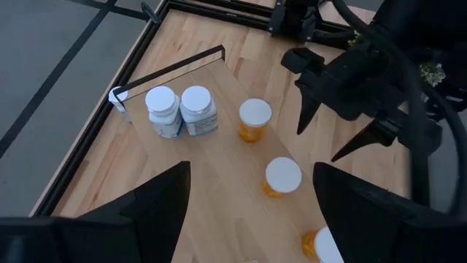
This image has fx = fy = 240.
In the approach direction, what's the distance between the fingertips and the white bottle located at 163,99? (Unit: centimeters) 21.2 cm
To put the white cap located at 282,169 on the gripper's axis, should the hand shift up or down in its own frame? down
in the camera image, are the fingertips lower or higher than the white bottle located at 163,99 lower
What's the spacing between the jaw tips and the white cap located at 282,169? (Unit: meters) 0.197 m
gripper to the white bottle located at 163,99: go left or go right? left
